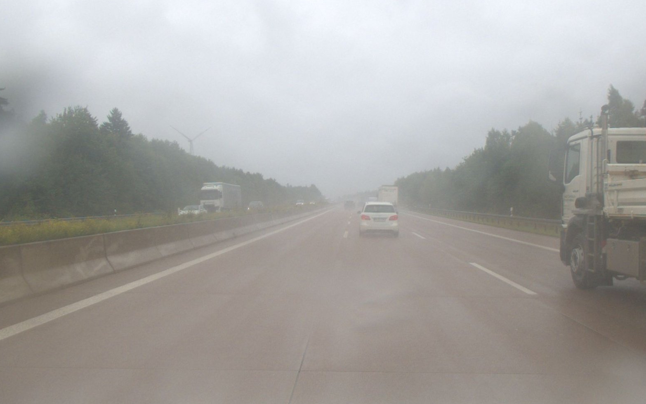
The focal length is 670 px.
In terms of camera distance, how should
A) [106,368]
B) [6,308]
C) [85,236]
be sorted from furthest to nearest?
[85,236]
[6,308]
[106,368]

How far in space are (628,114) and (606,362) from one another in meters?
5.89

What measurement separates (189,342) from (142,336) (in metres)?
0.75

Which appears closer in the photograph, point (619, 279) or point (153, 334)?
point (153, 334)

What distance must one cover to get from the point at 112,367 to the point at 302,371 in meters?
1.72

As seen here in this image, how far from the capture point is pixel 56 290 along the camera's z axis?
11171mm

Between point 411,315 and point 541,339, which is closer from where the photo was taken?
point 541,339

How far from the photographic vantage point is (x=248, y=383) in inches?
220

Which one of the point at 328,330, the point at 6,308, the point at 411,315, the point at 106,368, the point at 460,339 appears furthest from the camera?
the point at 6,308

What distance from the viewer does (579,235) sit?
11.6 metres

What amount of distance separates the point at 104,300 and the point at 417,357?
5.75 meters

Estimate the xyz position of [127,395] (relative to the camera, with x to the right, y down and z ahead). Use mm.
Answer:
(-1568, 1478, 5429)

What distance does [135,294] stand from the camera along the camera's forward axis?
11203 millimetres

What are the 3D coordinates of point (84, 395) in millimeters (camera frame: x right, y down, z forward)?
(-1936, 1497, 5522)

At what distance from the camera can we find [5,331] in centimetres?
774

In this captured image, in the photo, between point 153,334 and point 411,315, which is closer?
point 153,334

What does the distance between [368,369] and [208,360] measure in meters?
1.56

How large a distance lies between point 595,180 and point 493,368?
6732mm

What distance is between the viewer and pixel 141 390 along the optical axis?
220 inches

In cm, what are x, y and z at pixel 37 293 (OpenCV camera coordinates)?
(-445, 136, 1062)

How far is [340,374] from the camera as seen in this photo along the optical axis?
19.4 feet

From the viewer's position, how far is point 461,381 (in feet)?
19.0

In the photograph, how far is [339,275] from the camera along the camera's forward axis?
13873mm
